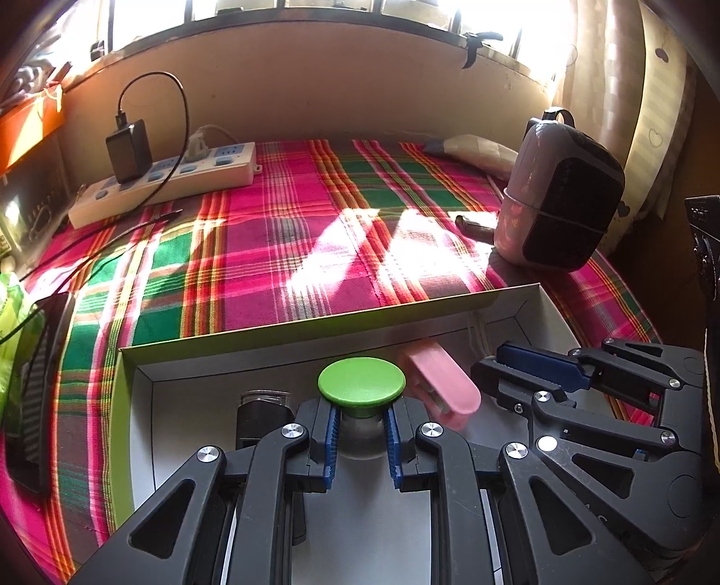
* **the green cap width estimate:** 3.2 cm
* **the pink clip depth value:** 11.5 cm
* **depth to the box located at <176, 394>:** 11.6 cm
